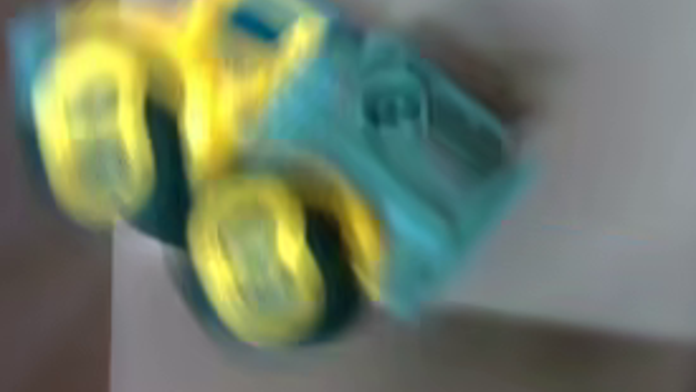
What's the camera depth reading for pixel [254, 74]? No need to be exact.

0.17 m

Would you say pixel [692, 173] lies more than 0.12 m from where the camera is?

Yes

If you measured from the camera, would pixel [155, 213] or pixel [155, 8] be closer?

Pixel [155, 213]

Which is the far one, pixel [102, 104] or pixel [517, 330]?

Pixel [517, 330]

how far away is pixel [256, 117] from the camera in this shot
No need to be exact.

0.17 m

